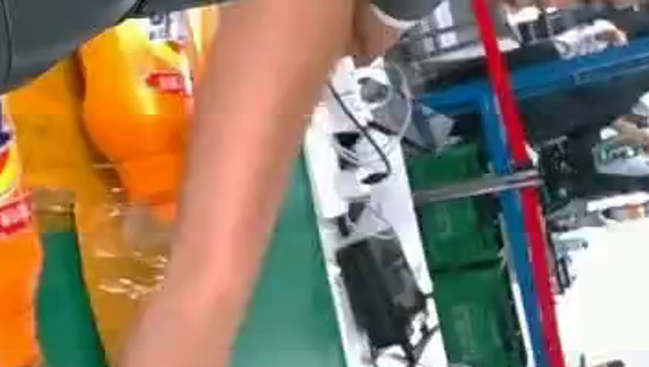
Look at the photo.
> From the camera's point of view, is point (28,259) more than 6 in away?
Yes
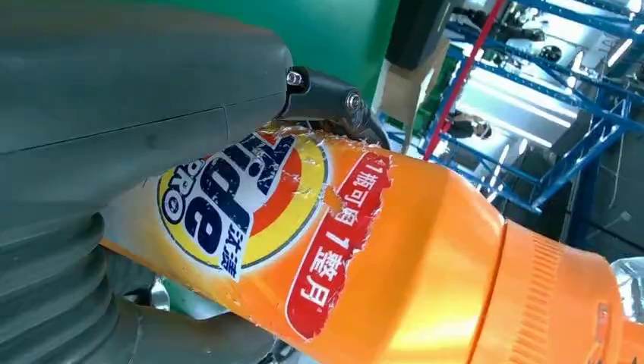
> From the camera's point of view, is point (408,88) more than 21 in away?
Yes
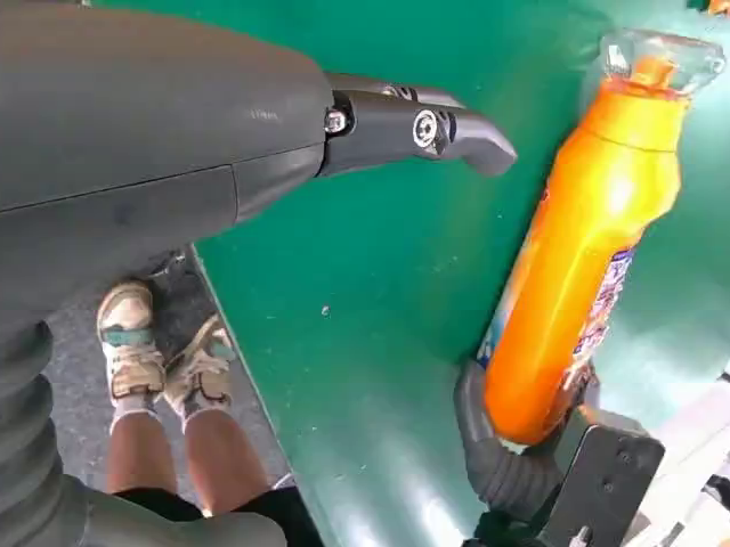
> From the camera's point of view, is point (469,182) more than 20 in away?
No
